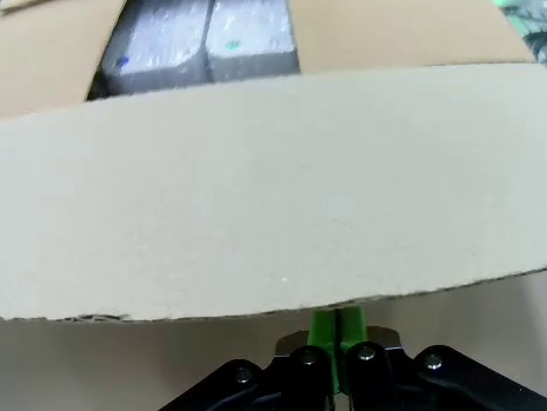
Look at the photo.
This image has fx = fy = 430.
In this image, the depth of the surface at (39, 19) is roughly 9.5 inches.
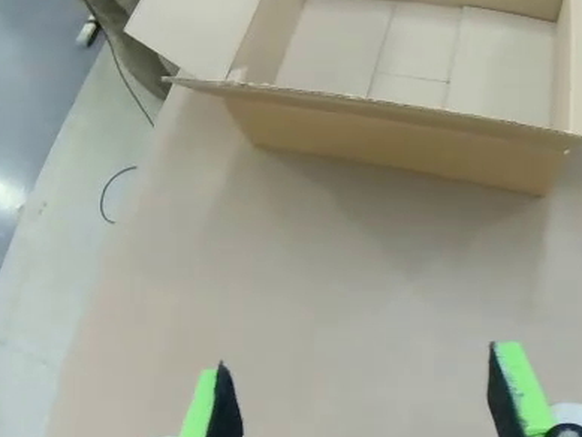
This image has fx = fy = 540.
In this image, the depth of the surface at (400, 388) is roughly 20.1 inches.
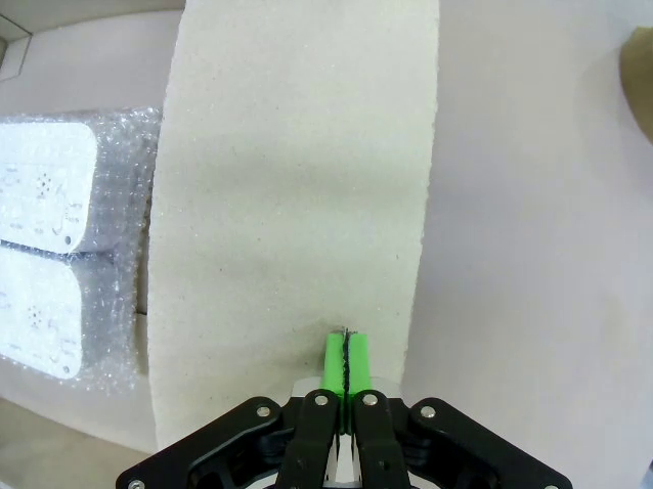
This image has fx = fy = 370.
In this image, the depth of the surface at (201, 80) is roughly 5.4 inches.
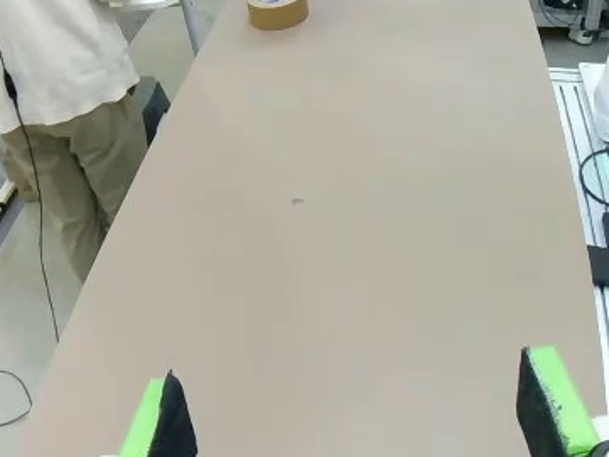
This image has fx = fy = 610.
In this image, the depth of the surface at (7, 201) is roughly 87.1 inches.
